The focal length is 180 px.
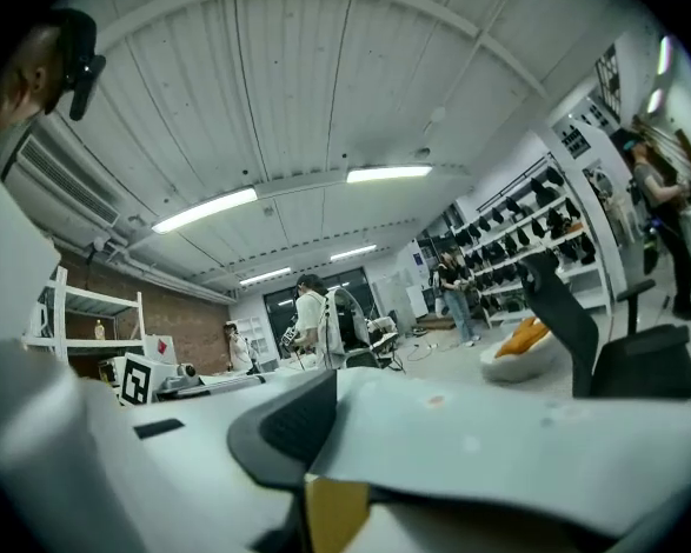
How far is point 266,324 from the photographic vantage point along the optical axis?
176.58 inches

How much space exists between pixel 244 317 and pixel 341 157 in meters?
4.577

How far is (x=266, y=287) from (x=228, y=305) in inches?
53.82

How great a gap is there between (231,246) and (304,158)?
2.126 m

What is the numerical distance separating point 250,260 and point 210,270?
93.3cm

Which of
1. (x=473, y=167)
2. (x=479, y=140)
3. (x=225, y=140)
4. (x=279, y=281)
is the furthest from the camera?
(x=279, y=281)

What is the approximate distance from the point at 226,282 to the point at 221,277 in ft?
2.211

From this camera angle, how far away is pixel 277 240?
3359 mm

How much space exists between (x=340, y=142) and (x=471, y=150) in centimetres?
228.8

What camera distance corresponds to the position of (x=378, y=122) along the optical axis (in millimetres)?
1592

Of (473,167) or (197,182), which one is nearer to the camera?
(197,182)

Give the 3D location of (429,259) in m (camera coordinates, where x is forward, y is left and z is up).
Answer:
(5.278, -2.647, 0.556)

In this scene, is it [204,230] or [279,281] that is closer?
[204,230]

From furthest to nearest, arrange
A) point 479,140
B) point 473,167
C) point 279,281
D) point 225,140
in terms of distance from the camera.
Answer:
point 279,281 > point 473,167 > point 479,140 > point 225,140

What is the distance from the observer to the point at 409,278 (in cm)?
505.0

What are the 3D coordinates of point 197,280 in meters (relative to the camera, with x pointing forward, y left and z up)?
(3.283, 3.290, -0.066)

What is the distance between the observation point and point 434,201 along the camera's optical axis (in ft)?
12.082

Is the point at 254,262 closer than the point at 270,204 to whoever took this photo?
No

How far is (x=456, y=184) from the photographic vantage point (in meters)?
3.061

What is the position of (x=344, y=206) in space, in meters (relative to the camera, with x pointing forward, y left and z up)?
(3.028, 0.024, 1.243)

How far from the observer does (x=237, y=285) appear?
4402 millimetres

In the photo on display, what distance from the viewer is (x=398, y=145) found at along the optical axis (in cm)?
197.7

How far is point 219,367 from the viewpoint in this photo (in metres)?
3.316
